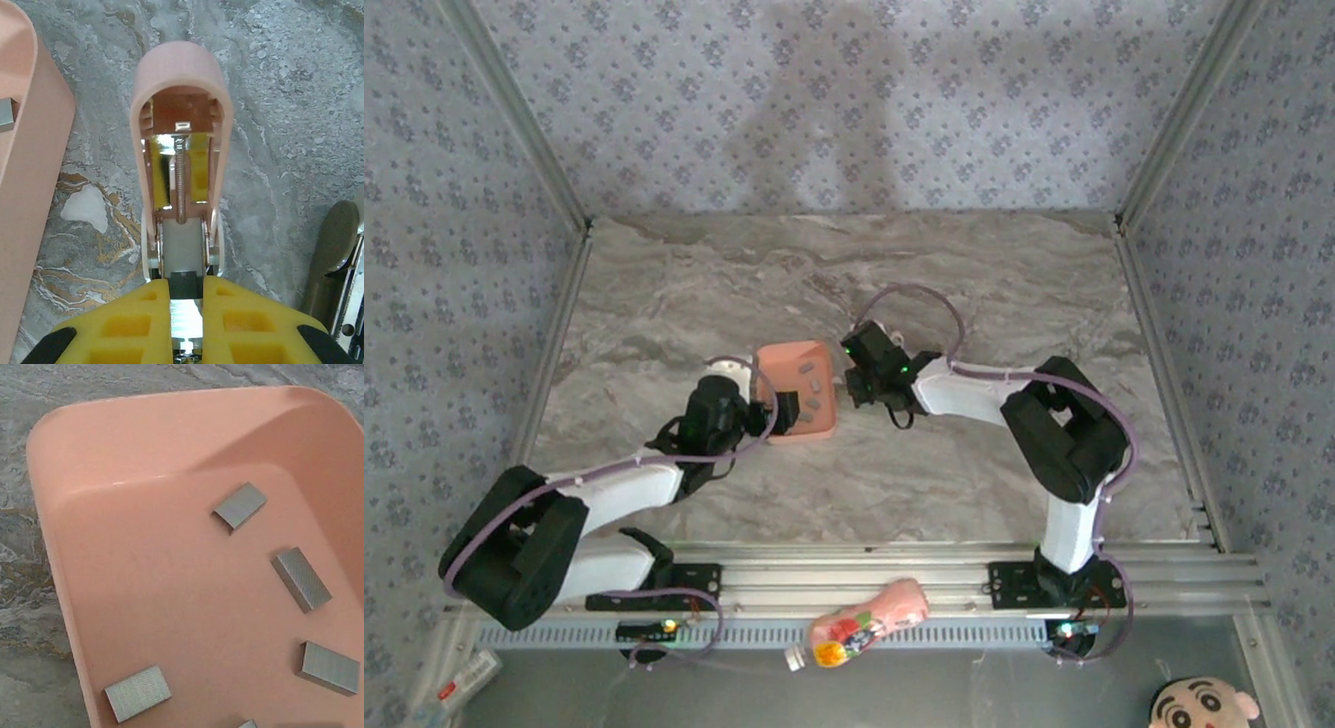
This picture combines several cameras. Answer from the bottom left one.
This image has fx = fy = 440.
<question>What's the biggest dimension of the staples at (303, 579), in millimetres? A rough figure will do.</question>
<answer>about 27 millimetres</answer>
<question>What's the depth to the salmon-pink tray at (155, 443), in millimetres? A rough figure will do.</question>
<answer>about 176 millimetres</answer>
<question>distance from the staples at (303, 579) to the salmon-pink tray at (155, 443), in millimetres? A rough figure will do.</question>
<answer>about 82 millimetres</answer>
